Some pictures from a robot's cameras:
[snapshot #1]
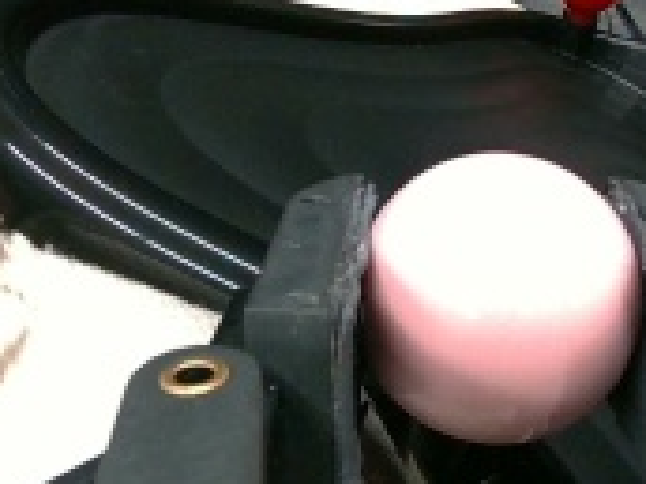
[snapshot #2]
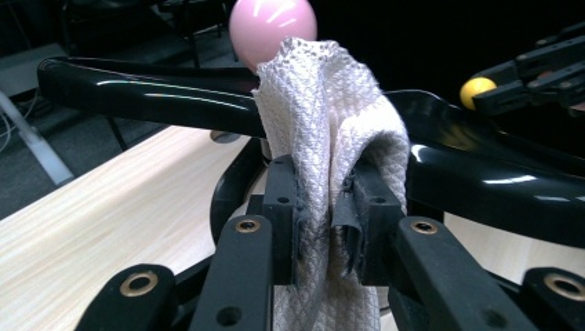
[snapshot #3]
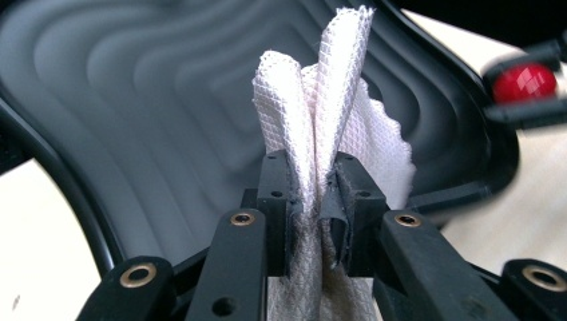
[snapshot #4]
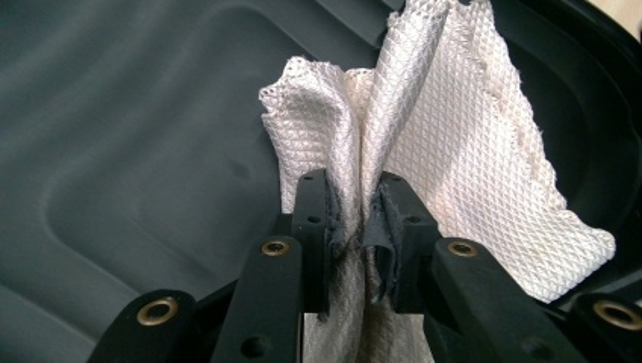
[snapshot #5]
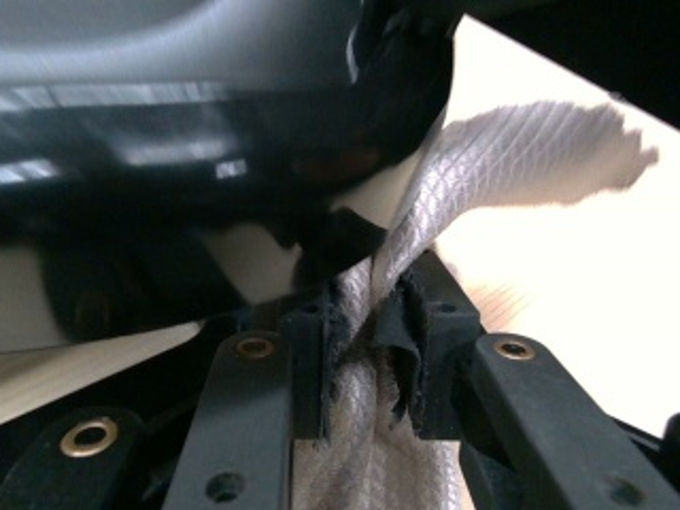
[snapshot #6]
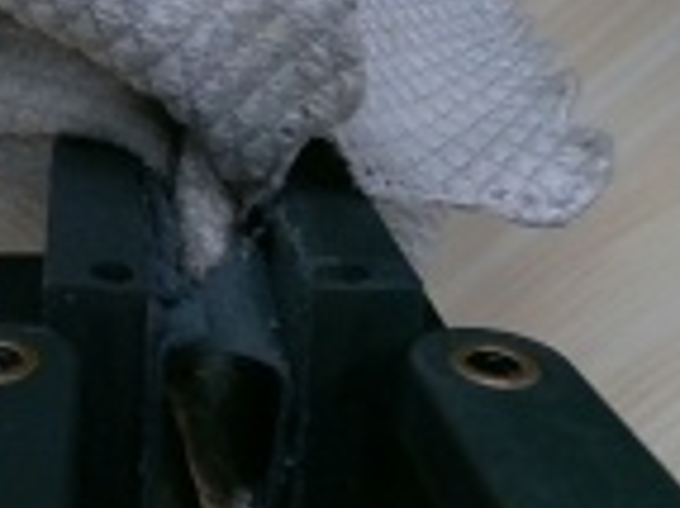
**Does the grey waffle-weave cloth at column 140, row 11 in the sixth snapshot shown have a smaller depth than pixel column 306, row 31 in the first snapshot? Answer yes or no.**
yes

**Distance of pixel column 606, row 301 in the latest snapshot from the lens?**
182mm

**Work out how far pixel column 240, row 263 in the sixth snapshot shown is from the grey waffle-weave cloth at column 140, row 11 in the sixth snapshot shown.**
24mm

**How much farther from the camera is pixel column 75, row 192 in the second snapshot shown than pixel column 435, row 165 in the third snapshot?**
172mm

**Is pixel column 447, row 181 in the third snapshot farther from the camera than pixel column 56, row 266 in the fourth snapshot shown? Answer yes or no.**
yes

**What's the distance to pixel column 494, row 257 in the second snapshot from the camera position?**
319mm

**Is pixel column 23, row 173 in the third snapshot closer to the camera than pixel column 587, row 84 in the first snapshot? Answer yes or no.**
no

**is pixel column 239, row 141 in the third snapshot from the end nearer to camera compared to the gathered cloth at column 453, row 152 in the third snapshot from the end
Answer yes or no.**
no

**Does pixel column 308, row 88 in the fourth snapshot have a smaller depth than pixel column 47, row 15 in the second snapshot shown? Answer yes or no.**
yes

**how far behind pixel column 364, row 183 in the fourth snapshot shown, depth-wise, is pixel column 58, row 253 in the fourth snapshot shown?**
52mm

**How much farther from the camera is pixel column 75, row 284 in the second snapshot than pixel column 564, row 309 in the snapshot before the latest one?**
108mm

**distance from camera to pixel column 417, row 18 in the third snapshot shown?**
517mm

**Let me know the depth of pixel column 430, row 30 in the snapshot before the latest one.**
69mm

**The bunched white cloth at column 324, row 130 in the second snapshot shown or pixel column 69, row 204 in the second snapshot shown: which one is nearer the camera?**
the bunched white cloth at column 324, row 130 in the second snapshot shown

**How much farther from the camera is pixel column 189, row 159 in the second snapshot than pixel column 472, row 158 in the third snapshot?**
224mm

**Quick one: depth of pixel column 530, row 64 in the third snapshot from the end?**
172mm

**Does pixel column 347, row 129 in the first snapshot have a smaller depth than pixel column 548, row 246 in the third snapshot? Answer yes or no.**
yes

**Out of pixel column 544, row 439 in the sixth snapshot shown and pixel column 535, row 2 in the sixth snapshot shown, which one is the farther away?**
pixel column 535, row 2 in the sixth snapshot shown

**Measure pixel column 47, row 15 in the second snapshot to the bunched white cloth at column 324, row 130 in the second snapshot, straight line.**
1756mm

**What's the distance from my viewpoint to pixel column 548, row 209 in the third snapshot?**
275mm

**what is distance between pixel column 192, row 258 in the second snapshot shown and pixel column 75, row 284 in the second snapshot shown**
115mm

